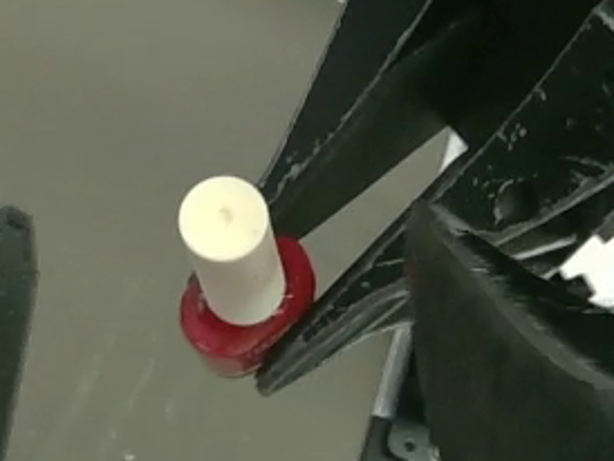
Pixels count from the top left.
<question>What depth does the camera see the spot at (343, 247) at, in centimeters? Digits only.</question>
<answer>65.8</answer>
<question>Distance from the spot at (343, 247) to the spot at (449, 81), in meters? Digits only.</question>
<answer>0.465</answer>
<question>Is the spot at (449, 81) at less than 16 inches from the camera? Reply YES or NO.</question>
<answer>YES.</answer>
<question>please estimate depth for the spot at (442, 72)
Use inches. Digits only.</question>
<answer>7.5</answer>
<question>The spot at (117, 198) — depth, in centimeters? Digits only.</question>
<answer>61.5</answer>
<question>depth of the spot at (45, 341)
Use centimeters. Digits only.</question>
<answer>55.6</answer>
